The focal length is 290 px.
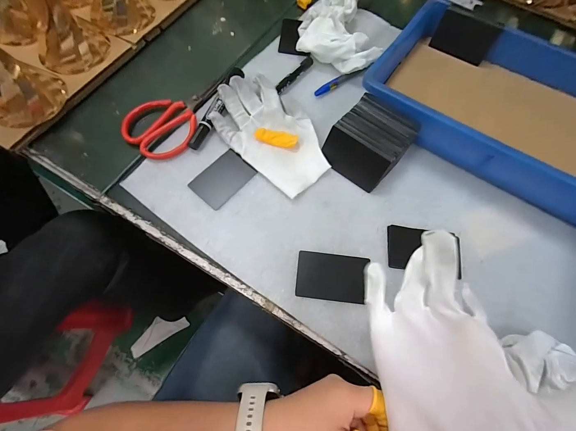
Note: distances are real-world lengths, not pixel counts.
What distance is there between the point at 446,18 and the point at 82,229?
64.6 cm

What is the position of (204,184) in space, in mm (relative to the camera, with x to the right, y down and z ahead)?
(-107, -40, 369)

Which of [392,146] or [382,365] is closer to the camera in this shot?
[382,365]

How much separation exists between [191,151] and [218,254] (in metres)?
0.15

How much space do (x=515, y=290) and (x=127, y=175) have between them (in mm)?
488

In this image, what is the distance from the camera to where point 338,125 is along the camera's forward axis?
0.35 m

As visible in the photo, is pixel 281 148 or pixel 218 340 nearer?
pixel 281 148

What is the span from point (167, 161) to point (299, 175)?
0.17 metres

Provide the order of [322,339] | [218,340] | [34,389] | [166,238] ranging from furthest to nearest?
[34,389], [218,340], [166,238], [322,339]

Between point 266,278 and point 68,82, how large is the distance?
14.88 inches

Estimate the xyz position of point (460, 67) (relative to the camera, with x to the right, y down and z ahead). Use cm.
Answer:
(26.8, -22.9, 44.5)

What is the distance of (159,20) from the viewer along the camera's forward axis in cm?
44.9

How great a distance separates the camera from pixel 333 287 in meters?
0.33

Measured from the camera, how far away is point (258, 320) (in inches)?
18.29

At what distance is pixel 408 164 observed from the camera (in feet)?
1.28

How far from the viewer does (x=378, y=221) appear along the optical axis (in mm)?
359

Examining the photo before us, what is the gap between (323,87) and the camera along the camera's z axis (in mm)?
430

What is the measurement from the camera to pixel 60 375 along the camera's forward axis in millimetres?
918

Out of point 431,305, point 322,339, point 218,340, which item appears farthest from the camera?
point 218,340

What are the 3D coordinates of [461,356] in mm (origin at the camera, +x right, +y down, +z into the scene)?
(126, 103, 209)

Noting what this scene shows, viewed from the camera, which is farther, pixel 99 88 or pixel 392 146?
pixel 99 88

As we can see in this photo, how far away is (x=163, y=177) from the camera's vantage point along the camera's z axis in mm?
368

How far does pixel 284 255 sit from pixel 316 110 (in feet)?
0.73
